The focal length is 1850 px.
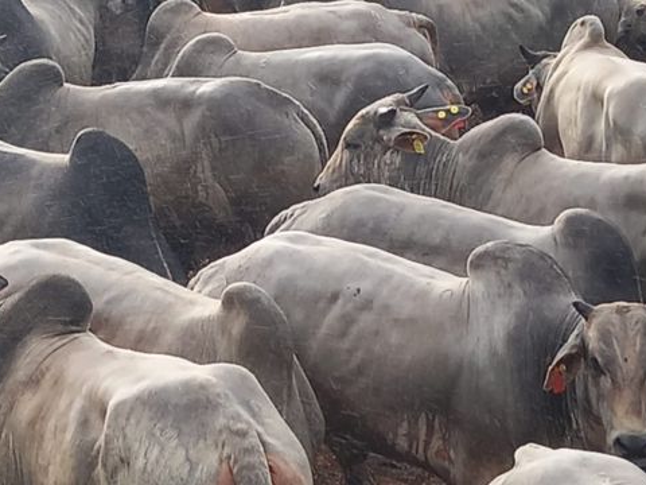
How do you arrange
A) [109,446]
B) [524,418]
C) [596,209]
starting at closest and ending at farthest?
[109,446] < [524,418] < [596,209]

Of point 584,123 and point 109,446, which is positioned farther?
point 584,123

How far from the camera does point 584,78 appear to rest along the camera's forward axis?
11.6 metres

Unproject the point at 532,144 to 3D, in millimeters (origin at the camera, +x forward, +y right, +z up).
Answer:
(9635, 1090, 508)

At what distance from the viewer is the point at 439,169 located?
9.90m

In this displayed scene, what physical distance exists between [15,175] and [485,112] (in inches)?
216

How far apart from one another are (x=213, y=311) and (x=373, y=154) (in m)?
2.74

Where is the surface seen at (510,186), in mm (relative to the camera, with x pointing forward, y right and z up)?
(9580, 972, 289)

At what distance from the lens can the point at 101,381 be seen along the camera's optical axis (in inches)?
262

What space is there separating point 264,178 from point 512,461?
10.3ft

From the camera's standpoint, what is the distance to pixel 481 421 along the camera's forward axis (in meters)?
7.62

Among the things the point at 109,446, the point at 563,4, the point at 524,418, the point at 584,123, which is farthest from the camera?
the point at 563,4

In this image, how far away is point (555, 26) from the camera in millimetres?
14441

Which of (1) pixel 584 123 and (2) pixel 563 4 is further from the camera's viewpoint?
(2) pixel 563 4

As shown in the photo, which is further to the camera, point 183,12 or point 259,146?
point 183,12

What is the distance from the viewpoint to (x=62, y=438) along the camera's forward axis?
21.9 feet

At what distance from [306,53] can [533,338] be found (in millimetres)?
4402

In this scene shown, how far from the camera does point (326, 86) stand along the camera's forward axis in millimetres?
11258

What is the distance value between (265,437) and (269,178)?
166 inches

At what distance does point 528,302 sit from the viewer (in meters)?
7.66

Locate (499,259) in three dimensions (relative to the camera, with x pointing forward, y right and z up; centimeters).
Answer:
(779, 74, -7)

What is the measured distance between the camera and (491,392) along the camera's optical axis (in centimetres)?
759

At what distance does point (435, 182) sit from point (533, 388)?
2.54m
